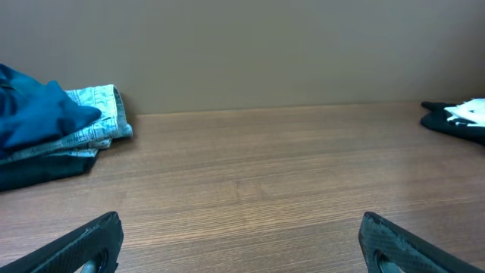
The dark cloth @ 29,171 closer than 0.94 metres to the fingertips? yes
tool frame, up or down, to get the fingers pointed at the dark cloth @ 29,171 down
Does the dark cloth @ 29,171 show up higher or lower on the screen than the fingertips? higher
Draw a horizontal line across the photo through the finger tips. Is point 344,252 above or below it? below
